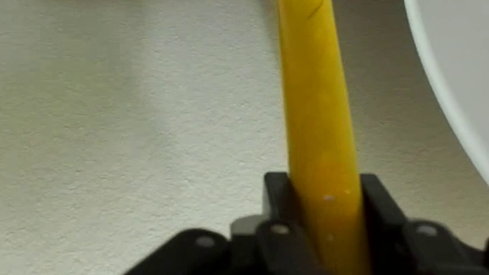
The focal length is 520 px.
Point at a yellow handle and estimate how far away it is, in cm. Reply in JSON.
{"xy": [315, 101], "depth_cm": 16.5}
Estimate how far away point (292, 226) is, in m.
0.128
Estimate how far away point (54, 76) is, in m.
0.749
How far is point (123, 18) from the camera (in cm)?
81.6
